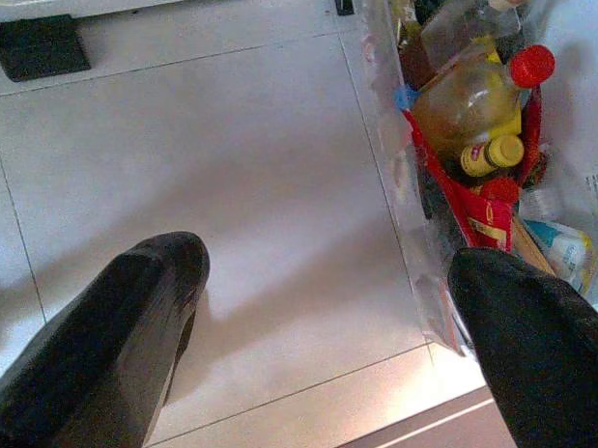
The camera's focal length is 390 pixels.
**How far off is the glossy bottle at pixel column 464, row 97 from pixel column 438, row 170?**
7.6 centimeters

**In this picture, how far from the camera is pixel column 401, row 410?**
70.0 centimeters

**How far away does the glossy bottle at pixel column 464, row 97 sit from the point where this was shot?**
38.6 centimeters

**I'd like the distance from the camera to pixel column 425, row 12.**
48.5 centimeters

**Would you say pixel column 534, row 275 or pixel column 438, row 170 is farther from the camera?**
pixel column 438, row 170

